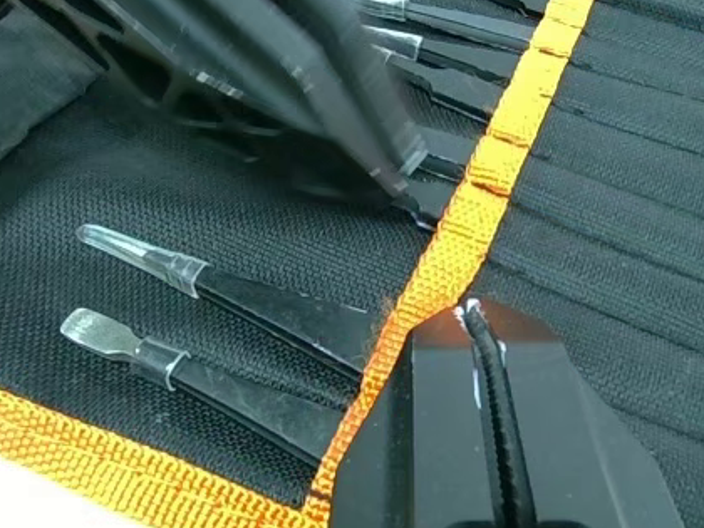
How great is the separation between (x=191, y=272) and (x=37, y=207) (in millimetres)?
38

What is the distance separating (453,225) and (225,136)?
0.045 m

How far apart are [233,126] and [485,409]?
0.233ft

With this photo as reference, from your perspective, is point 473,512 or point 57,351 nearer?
point 473,512

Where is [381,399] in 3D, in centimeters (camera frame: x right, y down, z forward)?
(0.3, 1.5, 7.3)

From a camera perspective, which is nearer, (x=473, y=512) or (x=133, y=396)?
(x=473, y=512)

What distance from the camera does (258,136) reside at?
0.381 ft

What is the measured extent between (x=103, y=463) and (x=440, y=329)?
5.9 centimetres

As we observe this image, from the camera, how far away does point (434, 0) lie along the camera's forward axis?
175mm

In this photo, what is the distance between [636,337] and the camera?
109mm

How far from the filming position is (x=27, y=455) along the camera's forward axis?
0.350 ft

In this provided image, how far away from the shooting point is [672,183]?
5.17 inches

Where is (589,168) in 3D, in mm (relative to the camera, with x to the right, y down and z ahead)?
(50, -20, 134)

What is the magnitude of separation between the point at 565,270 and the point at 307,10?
0.063 metres

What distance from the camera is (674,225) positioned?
124mm

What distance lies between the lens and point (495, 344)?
0.076m

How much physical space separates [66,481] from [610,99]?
134 mm

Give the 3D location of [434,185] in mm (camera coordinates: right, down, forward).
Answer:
(17, -16, 131)

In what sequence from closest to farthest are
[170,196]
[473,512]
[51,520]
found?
[473,512] < [51,520] < [170,196]

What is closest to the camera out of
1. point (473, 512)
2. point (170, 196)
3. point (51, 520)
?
point (473, 512)

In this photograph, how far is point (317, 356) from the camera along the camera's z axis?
4.35 inches

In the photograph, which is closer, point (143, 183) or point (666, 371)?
point (666, 371)

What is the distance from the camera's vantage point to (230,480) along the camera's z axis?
10.2 centimetres
